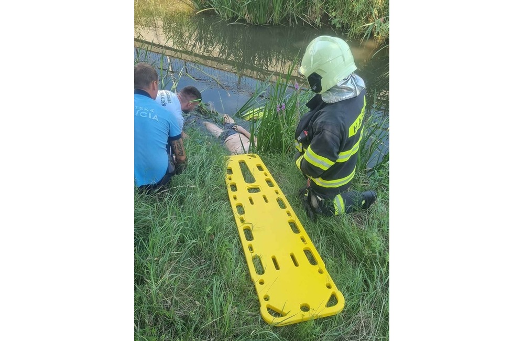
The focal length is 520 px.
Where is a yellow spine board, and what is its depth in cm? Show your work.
Pixel: (277, 248)
Edges: (235, 155), (310, 319)
Size in the image = sqrt((310 - 235)**2 + (319 - 155)**2) = 180 px
Real size ~ 116.0 cm
Depth = focal length * real size / size in the image = 520 * 116.0 / 180 = 335.1 cm
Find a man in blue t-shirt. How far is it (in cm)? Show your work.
Pixel: (154, 134)
Edges: (146, 63), (161, 186)
Size in the image = sqrt((161 - 146)**2 + (186 - 63)**2) = 124 px
Real size ~ 81.2 cm
Depth = focal length * real size / size in the image = 520 * 81.2 / 124 = 340.5 cm
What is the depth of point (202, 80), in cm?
369.7
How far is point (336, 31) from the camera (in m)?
3.56
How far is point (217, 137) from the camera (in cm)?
365.8
